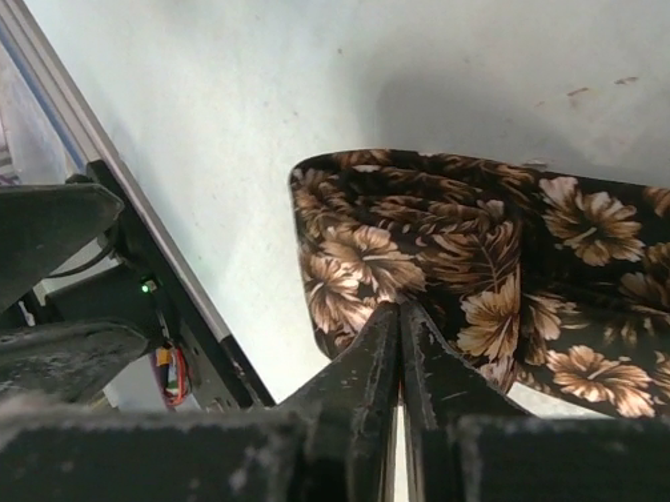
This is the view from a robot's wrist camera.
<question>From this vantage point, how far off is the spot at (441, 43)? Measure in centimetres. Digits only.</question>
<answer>14.2</answer>
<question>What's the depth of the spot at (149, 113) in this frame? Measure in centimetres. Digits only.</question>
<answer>31.2</answer>
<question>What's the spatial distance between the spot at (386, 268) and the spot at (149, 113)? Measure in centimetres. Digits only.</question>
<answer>22.0</answer>
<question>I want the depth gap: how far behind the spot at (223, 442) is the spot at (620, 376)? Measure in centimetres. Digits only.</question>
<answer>8.8</answer>
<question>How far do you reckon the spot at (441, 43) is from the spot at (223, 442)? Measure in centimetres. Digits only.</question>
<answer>12.7</answer>
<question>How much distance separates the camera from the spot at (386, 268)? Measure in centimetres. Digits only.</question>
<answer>13.7</answer>
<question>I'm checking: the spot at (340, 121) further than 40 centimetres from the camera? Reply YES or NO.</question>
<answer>NO.</answer>
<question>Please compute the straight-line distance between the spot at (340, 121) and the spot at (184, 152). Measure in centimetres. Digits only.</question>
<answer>13.4</answer>
